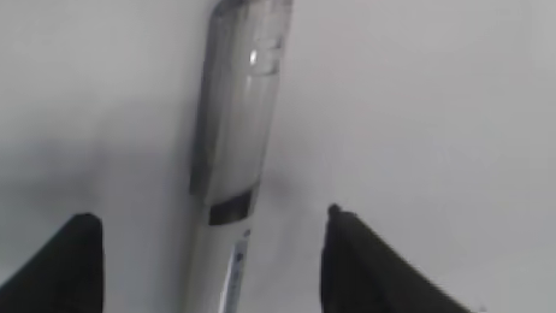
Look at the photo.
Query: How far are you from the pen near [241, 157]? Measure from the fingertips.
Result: Around 2.1 cm.
